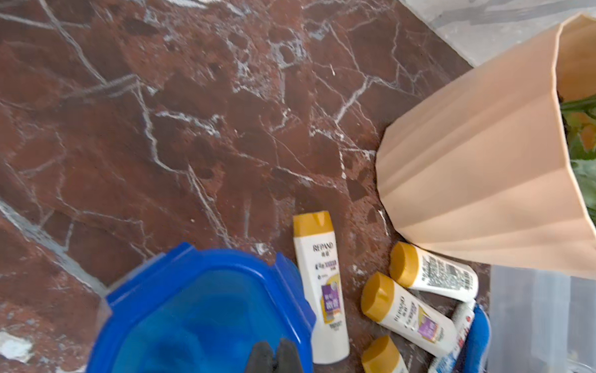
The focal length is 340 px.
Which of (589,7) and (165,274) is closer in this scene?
(165,274)

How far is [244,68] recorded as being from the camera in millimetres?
317

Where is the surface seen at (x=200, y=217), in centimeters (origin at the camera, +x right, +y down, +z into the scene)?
(-8.2, 2.3, 27.5)

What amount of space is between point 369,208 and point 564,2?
381 millimetres

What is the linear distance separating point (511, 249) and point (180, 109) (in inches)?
11.38

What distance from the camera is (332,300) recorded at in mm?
302

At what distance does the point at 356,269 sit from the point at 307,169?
4.33 inches

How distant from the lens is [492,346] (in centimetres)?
45.2

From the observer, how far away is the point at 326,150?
1.177 ft

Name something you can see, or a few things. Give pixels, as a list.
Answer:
- blue four-clip lid [191,353]

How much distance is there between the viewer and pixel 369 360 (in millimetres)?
331

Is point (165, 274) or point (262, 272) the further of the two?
point (262, 272)

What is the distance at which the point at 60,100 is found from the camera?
229 mm

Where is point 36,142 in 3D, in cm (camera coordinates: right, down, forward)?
(-18.2, -2.9, 21.8)

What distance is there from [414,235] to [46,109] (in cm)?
34.7

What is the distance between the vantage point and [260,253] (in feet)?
0.985

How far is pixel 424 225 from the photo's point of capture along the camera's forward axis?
340 mm

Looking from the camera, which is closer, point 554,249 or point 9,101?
point 9,101
